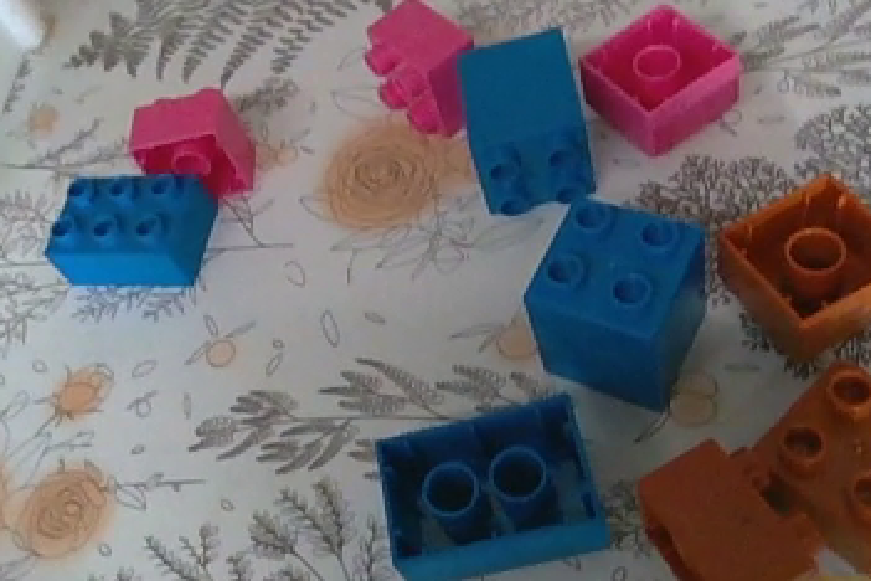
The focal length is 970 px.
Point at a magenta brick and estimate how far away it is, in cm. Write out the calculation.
Pixel: (663, 80)
Edges: (603, 118), (719, 41)
Size in pixels = √((719 - 603)² + (118 - 41)²) = 139 px
Actual size ≈ 3.7 cm
Depth = focal length · actual size / size in pixels = 970 · 3.7 / 139 = 25.8 cm
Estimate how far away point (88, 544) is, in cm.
27.3
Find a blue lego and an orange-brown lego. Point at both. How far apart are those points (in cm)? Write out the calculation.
Blue lego: at (492, 492), depth ≈ 23.5 cm
Orange-brown lego: at (812, 261), depth ≈ 23.6 cm
Offset in the image plane ≈ 9.7 cm
Depth offset = 23.6 - 23.5 = 0.1 cm
Total distance = √(offset in the image plane² + depth offset²) = √(9.7² + 0.1²) = 9.7 cm
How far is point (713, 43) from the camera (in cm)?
27.0
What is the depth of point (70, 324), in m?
0.322
